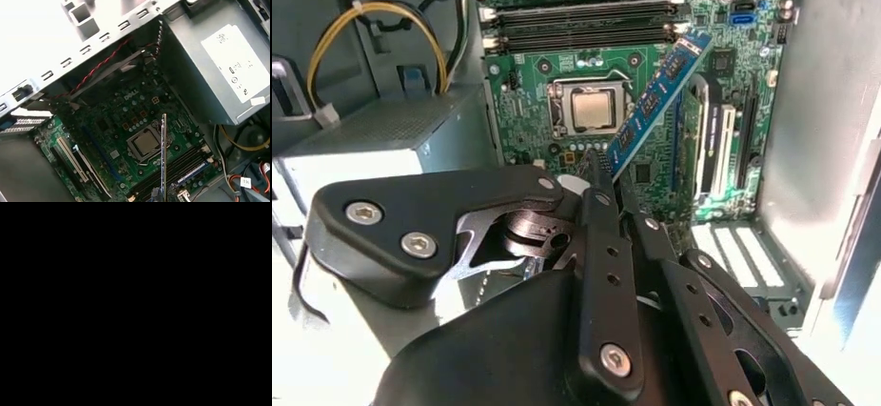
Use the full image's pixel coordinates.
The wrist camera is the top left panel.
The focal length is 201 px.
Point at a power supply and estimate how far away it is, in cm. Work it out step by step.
Pixel: (228, 60)
Edges: (190, 17), (255, 112)
Size in pixels = √((255 − 190)² + (112 − 17)²) = 115 px
True size ≈ 12.3 cm
Distance from the camera = focal length × true size ÷ size in pixels = 201 × 12.3 ÷ 115 = 21.5 cm
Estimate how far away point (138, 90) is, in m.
0.352
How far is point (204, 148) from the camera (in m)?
0.337
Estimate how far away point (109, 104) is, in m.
0.350
